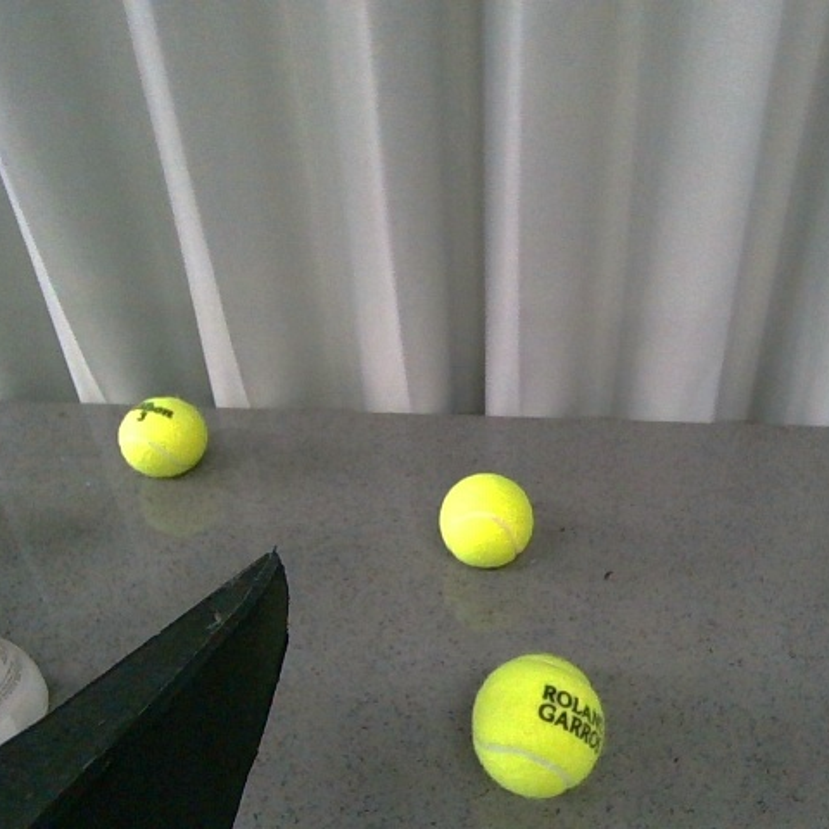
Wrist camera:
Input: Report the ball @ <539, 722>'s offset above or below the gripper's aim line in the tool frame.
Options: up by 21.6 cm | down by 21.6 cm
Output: down by 21.6 cm
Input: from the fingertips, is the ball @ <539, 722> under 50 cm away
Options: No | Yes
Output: Yes
